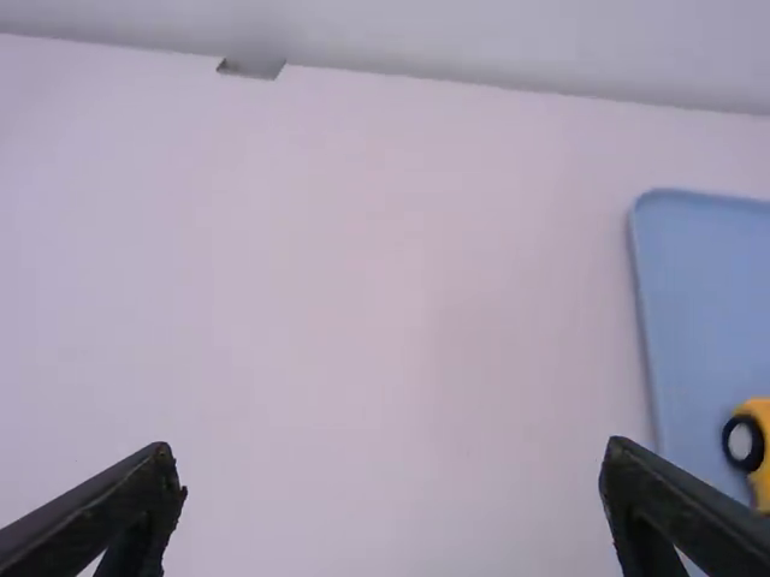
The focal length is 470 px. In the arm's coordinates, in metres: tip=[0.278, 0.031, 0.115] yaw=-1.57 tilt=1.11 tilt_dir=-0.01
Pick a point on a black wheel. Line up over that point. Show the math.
Black wheel: at (741, 435)
Going straight down, the gripper lands at: (388, 571)
Offset right in the picture ≈ 0.183 m
Offset up in the picture ≈ 0.058 m
Picture right, in the arm's axes = (cos(yaw), sin(yaw)) = (cos(-1.57), sin(-1.57)) = (0.001, -1.000)
Picture up, in the arm's axes = (-sin(yaw), cos(yaw)) = (1.000, 0.001)
Move = offset right · picture right + offset up · picture up = 0.183 · (0.001, -1.000) + 0.058 · (1.000, 0.001) = (0.058, -0.183) m
Target = tip + move = (0.278, 0.031) + (0.058, -0.183) = (0.336, -0.152) m
Length of the move = √(0.058² + (-0.183)²) = 0.192 m
Lined up already (within 0.02 m)? 0.192 ≥ 0.02, so no
